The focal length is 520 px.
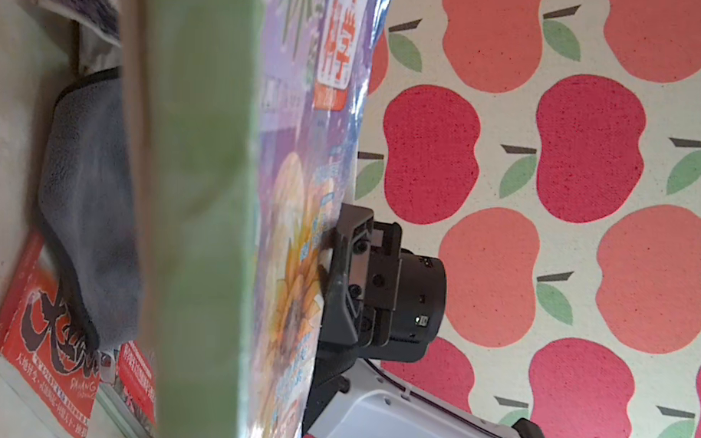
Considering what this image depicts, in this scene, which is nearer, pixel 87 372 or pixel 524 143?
pixel 87 372

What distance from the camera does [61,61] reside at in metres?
0.40

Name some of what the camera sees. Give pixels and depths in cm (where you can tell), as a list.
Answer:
- red book [41,357]: 32.0 cm
- grey cloth [89,206]

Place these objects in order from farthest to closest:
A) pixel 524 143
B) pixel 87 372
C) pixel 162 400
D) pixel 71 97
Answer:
pixel 524 143 → pixel 87 372 → pixel 71 97 → pixel 162 400

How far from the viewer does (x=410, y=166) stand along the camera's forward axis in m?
0.82

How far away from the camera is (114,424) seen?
19.71 inches

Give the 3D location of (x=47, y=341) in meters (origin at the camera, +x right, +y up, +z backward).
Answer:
(-0.221, -0.085, -0.331)

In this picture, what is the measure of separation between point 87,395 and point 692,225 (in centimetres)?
80.9

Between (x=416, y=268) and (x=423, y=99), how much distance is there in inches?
19.05

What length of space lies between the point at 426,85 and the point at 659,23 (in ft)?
0.96

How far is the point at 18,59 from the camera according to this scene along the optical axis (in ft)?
1.09

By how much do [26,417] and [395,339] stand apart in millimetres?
276

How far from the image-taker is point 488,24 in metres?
0.83

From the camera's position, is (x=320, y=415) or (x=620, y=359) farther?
(x=620, y=359)

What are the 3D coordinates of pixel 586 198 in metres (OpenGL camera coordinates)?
(0.304, 0.022, -0.843)

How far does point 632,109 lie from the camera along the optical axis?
84.8 cm

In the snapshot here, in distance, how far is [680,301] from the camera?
85.2 centimetres

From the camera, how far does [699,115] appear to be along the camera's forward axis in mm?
855
